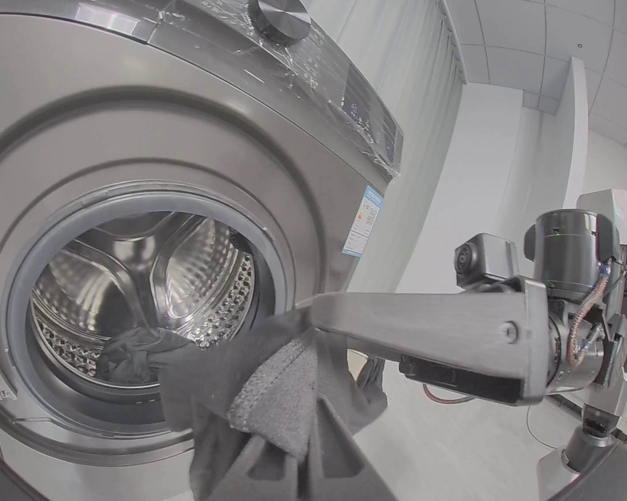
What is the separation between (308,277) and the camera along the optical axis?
0.328 meters

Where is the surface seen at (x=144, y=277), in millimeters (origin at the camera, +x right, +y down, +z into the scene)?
(-352, 51, 401)

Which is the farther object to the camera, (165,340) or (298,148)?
(165,340)

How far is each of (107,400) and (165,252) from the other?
30.4cm

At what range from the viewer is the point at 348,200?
1.045ft

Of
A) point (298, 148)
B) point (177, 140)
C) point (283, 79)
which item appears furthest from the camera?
point (298, 148)

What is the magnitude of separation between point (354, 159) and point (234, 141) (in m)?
0.164

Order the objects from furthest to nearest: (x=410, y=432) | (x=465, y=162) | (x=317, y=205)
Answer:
(x=465, y=162)
(x=410, y=432)
(x=317, y=205)

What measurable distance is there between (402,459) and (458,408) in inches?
26.43

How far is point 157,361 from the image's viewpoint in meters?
0.337

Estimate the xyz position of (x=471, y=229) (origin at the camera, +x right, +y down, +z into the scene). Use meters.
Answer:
(1.601, -0.235, 2.075)

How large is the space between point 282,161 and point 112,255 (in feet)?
1.278

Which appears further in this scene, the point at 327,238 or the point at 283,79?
the point at 327,238

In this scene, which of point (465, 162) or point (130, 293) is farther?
point (465, 162)

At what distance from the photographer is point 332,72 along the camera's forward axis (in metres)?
0.216

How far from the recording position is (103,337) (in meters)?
0.375

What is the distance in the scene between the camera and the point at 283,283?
0.289m

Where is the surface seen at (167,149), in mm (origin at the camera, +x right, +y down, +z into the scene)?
(-112, -81, 151)

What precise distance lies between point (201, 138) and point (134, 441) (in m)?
0.373

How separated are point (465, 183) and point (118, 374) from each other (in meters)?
2.843

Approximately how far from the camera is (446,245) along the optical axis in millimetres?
2205

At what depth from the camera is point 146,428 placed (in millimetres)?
200

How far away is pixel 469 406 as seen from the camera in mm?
1063
